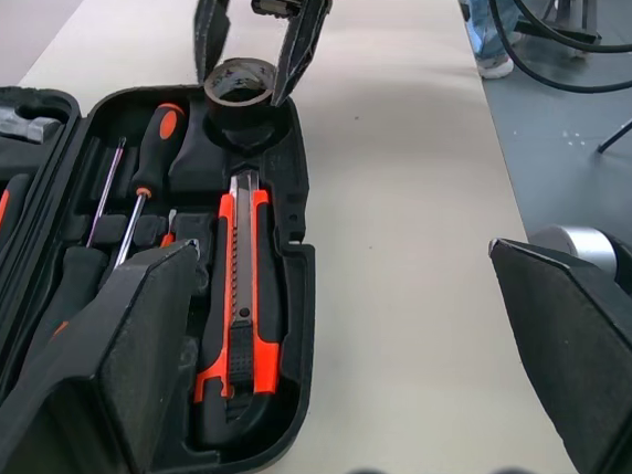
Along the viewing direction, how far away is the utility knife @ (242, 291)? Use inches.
8.6
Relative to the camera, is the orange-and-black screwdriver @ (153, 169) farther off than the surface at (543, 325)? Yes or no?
Yes.
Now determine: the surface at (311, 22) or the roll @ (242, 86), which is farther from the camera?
roll @ (242, 86)
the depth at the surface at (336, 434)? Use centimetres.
20.1
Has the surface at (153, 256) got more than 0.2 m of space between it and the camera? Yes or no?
No.
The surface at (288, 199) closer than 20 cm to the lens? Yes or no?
No.
